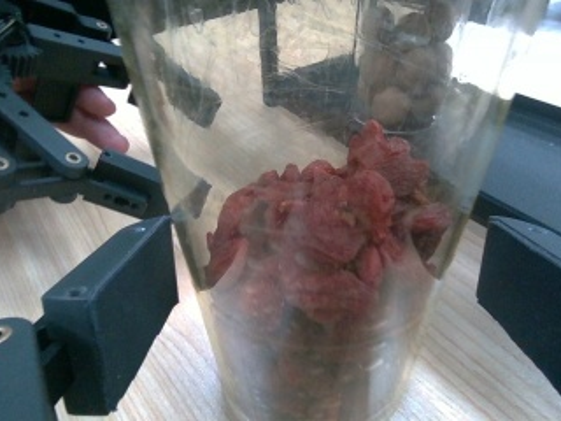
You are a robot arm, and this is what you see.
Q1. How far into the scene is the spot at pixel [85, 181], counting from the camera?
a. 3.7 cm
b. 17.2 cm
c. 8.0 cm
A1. b.

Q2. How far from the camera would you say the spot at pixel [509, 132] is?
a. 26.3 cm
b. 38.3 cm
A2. a.

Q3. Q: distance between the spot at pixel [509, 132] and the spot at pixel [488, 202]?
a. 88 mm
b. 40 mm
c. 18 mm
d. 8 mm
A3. a.

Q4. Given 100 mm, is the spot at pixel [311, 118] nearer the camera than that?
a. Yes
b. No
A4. a.

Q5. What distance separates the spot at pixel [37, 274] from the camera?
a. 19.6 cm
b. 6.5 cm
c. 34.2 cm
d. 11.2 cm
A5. a.

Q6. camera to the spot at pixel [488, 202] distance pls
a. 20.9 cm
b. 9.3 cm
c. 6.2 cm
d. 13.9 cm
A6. a.

